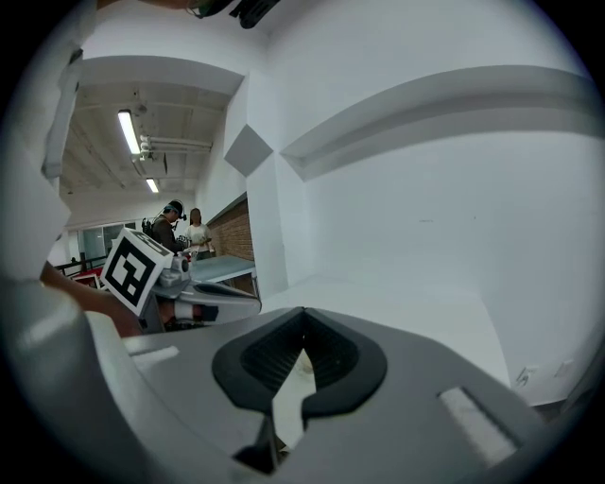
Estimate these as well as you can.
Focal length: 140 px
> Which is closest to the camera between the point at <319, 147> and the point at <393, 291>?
point at <393, 291>
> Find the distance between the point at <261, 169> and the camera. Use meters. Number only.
0.789
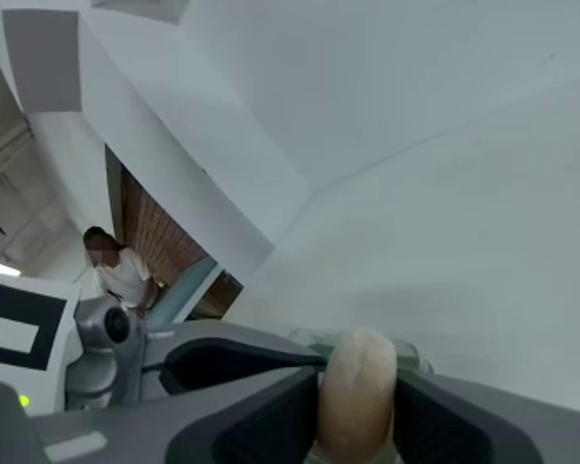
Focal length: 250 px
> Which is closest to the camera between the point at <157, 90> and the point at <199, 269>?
point at <157, 90>
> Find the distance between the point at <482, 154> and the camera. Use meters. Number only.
0.255
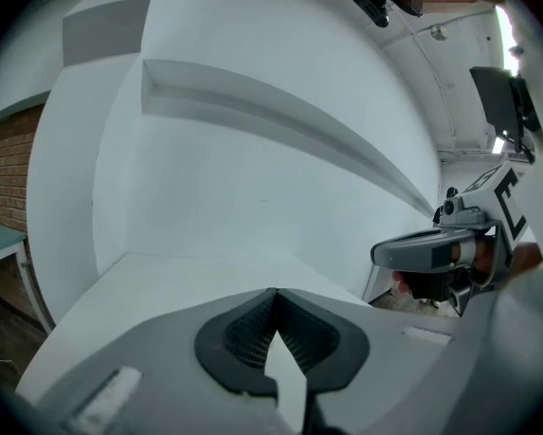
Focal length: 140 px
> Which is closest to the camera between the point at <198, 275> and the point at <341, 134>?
point at <198, 275>
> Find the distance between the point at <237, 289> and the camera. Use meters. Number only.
0.409
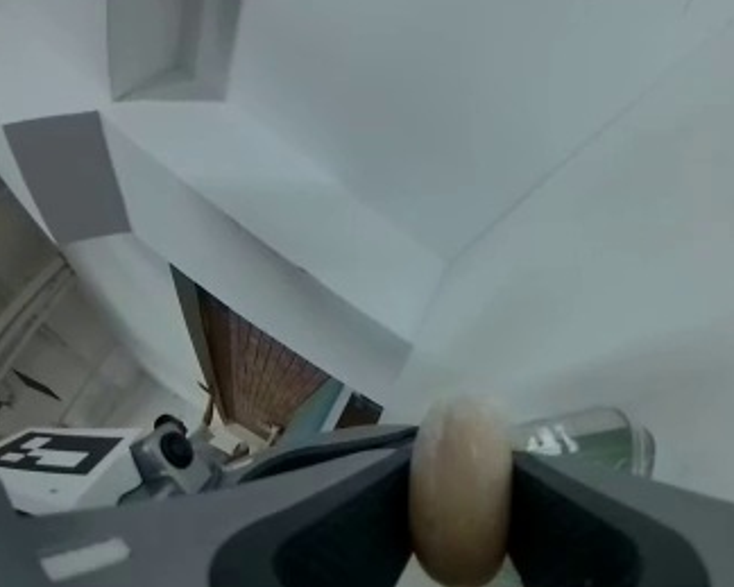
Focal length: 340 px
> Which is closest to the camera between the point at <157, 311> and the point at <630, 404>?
point at <630, 404>
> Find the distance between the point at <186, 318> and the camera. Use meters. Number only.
1.531
